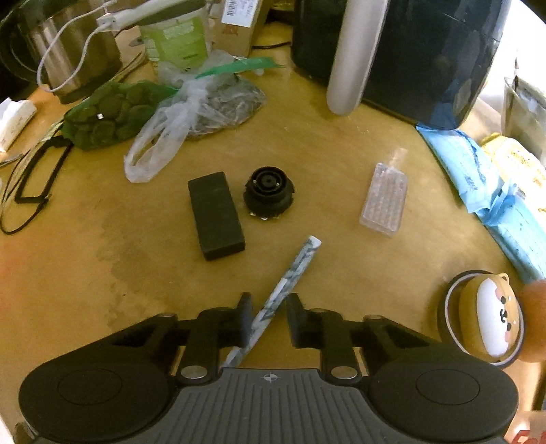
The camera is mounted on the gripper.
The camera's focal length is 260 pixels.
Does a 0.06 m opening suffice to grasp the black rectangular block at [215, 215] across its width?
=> yes
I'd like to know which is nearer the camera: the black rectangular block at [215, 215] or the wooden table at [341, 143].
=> the black rectangular block
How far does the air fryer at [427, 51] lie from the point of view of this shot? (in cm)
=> 16.2 cm
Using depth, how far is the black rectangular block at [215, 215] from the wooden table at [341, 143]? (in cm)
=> 14.3 cm
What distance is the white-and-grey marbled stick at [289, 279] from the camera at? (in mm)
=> 164 mm
